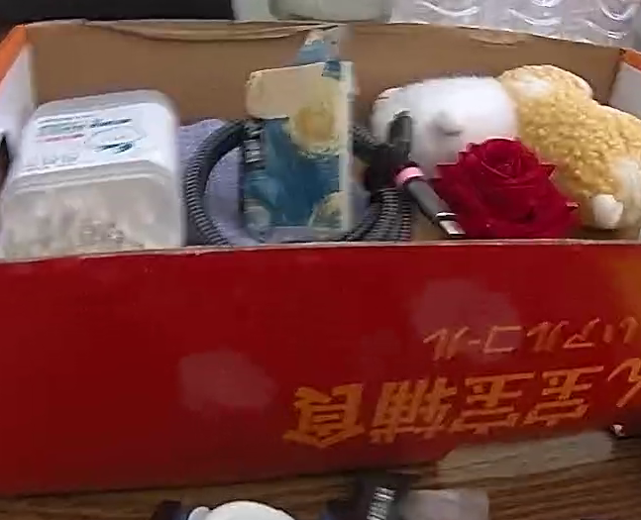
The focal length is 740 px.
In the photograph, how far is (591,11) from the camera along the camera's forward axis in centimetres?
47.9

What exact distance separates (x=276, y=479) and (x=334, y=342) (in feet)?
0.157

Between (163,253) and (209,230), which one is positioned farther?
(209,230)

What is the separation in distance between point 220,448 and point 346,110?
0.139m

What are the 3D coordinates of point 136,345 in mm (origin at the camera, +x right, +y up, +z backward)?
(-38, -17, -150)

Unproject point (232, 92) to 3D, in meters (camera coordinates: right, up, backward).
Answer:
(-0.042, 0.083, -0.356)

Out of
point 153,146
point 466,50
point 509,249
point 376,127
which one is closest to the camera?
point 509,249

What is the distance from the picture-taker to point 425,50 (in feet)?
1.209

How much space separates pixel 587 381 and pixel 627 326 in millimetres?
19

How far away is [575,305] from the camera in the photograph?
0.171 meters

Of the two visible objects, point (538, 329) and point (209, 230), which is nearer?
point (538, 329)

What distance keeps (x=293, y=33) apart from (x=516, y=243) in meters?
0.228

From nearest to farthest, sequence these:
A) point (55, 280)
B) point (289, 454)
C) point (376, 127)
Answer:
point (55, 280), point (289, 454), point (376, 127)

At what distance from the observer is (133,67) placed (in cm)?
34.0

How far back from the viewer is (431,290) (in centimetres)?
15.8

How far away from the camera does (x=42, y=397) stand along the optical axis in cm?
15.2

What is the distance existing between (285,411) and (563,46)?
0.991 ft

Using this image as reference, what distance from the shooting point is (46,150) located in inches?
9.98

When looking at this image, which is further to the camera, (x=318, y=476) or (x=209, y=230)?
(x=209, y=230)

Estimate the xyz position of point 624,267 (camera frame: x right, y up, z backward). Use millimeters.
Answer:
(73, -1, -168)

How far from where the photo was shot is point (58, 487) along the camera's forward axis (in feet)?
0.555

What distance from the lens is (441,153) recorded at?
12.69 inches

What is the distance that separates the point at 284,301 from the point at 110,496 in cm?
7.1
